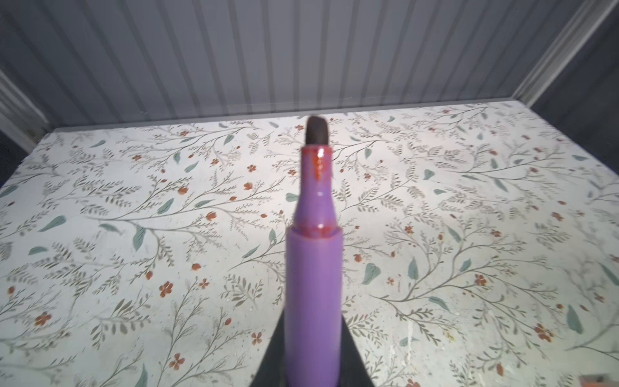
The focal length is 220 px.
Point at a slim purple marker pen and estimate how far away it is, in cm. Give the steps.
Location: (314, 238)
Endpoints: (286, 251), (342, 252)
Span in the image = sqrt((342 - 286)^2 + (252 - 251)^2) = 56 px
Real span ≈ 1.4 cm
Depth = focal length * real span / span in the image = 220 * 1.4 / 56 = 5.5 cm
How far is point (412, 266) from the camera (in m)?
0.302
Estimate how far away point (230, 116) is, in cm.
48.8
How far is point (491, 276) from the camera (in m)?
0.299
